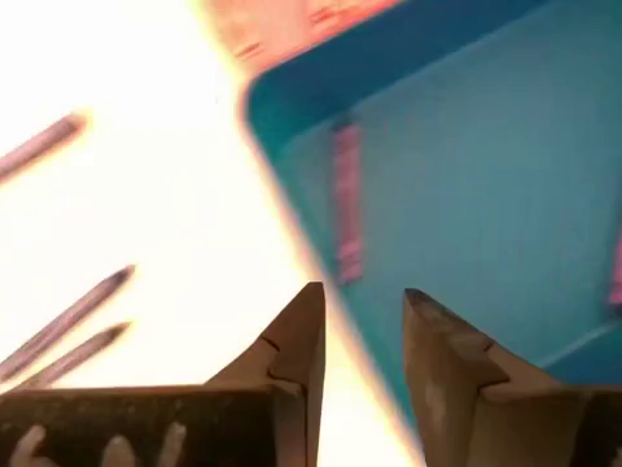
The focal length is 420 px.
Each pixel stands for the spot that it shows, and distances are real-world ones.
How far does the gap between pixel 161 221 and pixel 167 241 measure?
0.47 inches

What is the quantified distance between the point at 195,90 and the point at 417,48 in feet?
0.397

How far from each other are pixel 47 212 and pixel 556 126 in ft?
0.917

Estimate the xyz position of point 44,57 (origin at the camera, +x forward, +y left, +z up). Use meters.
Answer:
(0.239, 0.150, 0.099)

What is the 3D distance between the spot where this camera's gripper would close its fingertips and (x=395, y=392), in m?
0.123

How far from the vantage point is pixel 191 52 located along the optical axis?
0.773ft

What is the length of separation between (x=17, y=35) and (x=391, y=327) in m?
0.263

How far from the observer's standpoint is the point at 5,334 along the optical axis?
0.737 ft

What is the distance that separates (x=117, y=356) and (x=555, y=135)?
260 mm

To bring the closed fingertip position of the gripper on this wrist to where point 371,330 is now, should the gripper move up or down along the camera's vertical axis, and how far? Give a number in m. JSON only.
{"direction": "down", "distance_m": 0.031}

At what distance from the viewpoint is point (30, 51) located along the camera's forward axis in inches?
9.43

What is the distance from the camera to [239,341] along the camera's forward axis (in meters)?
0.218

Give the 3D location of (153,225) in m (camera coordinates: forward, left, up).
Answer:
(0.227, 0.084, 0.004)

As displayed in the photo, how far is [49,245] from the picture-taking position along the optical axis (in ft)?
0.750

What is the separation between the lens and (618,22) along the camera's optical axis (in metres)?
0.224

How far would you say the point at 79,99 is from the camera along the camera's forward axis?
236 millimetres

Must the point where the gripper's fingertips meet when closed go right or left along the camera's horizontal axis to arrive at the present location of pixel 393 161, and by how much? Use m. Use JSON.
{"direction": "right", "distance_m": 0.030}

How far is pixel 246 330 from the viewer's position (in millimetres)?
218

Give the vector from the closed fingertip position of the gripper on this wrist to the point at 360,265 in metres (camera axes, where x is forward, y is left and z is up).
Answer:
(0.111, -0.012, 0.003)

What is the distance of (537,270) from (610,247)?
42mm

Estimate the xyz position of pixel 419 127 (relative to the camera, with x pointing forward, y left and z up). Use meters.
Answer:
(0.225, -0.058, 0.057)

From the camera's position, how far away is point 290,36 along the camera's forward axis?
0.761ft
